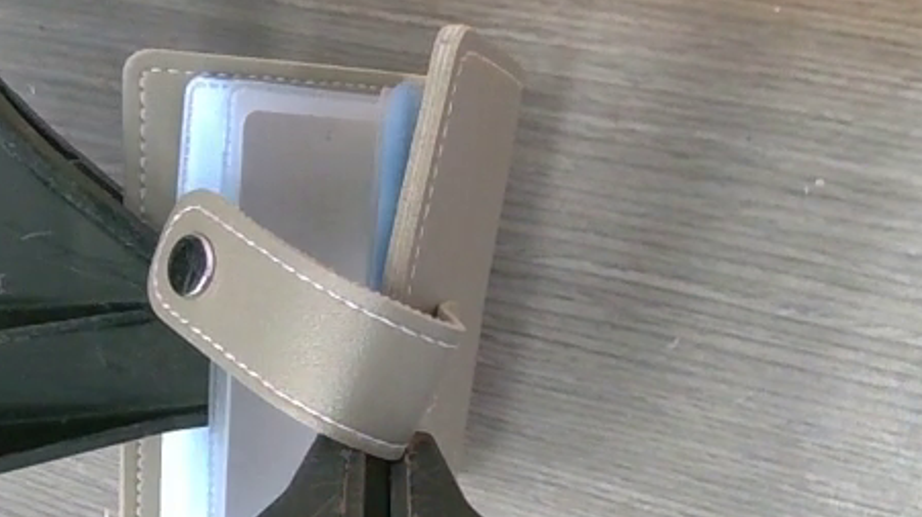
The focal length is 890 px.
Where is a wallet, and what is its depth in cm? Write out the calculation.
Pixel: (326, 219)
Opposite edges: (150, 284), (485, 290)
Apparent size = √((485 − 150)² + (290 − 284)²) = 335 px
Real size ≈ 5.5 cm
Depth = focal length × real size ÷ apparent size = 890 × 5.5 ÷ 335 = 14.6 cm
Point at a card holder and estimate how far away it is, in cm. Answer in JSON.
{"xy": [354, 356], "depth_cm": 12.0}
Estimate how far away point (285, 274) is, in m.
0.124
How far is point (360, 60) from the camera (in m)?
0.230
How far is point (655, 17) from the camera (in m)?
0.209
